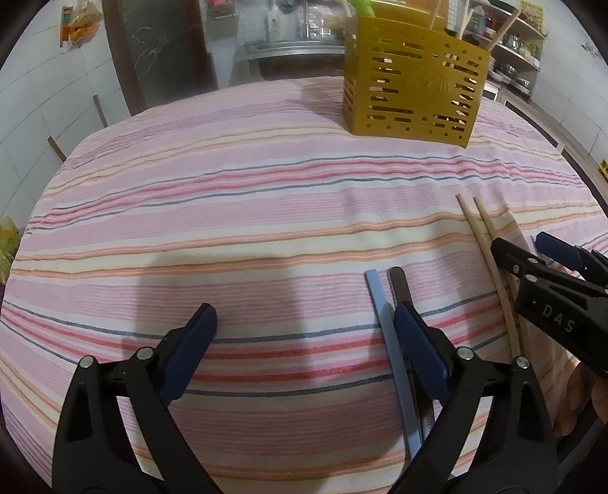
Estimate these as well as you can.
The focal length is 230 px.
Q1. Less than 2.2 inches between the lens and the dark chopstick near [401, 293]?
(A) Yes
(B) No
A1. B

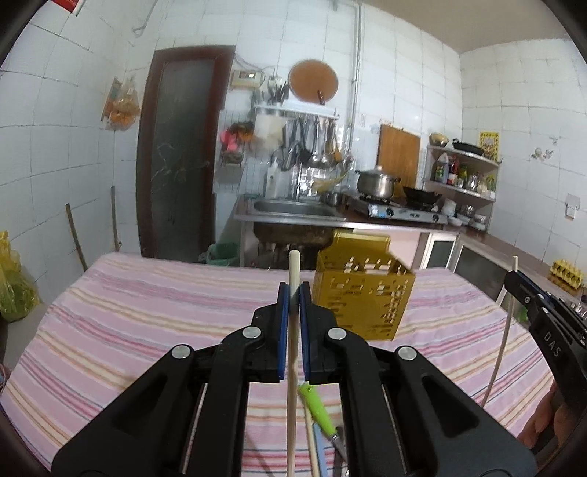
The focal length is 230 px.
Q2. Less than 8 inches between the lens and the pink striped cloth near [147, 312]?
(A) No
(B) Yes
A2. A

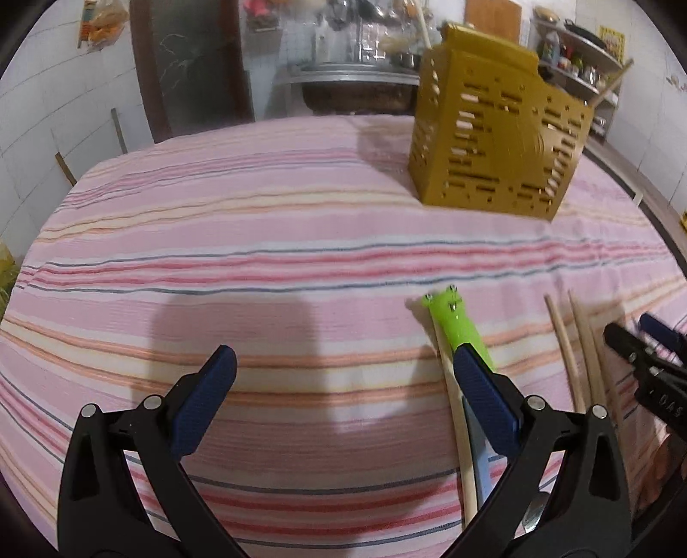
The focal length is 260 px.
Q3. Less than 9 inches between the lens and the green-handled utensil near [455, 322]?
(A) No
(B) Yes
A3. B

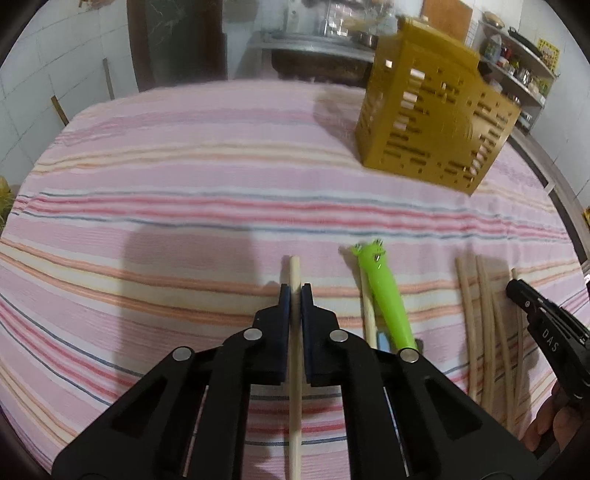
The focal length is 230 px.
Q4. Less than 10 inches between the lens and the green frog-headed utensil near [384, 295]?
(A) Yes
(B) No
A4. A

